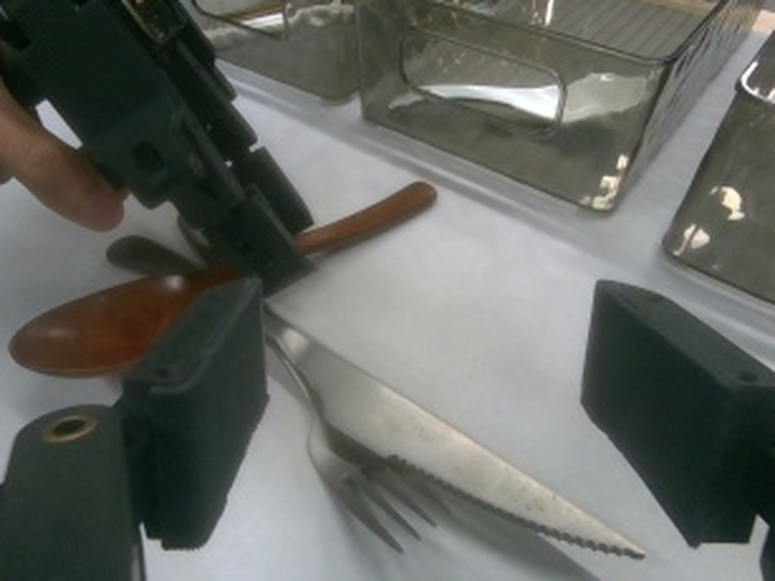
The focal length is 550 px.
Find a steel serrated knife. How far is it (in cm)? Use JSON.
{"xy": [407, 435], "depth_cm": 16.9}
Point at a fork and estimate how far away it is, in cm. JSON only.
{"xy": [359, 478], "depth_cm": 17.3}
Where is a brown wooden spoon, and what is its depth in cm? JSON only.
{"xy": [87, 339], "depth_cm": 19.1}
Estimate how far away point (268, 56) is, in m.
0.336
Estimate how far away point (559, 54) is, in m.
0.218
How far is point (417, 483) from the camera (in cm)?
16.8
